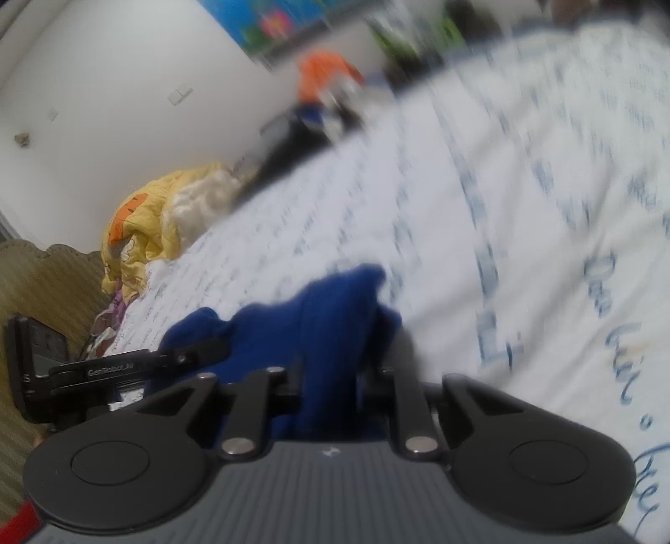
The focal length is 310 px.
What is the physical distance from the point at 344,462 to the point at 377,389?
37mm

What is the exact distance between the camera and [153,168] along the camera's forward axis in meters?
1.91

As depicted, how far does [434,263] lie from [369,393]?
13.7cm

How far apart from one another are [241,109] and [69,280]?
1603mm

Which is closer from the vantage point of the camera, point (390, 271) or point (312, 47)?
point (390, 271)

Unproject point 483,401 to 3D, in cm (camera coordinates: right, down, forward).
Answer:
(4.0, 3.2, 7.2)

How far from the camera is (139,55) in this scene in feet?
4.82

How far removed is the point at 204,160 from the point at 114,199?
781 mm

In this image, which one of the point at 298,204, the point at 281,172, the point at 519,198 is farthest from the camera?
the point at 281,172

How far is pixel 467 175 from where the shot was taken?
0.812ft

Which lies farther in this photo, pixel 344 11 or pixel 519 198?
pixel 344 11

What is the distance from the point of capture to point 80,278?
1.47 m

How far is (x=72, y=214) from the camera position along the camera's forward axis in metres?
1.72

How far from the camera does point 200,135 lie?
6.284 ft

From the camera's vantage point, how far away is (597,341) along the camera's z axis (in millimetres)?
101

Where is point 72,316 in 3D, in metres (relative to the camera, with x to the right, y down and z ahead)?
(-1.409, 0.193, 1.274)

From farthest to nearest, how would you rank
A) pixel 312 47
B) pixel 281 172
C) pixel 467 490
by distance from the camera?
pixel 312 47, pixel 281 172, pixel 467 490

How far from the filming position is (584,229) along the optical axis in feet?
0.45

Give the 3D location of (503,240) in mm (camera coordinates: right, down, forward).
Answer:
(109, -26, 175)

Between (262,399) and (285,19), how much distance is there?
2.45 metres

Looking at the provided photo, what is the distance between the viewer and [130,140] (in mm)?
1757

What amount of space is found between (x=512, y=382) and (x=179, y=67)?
2.43m

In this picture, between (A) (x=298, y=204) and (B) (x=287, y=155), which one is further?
(B) (x=287, y=155)
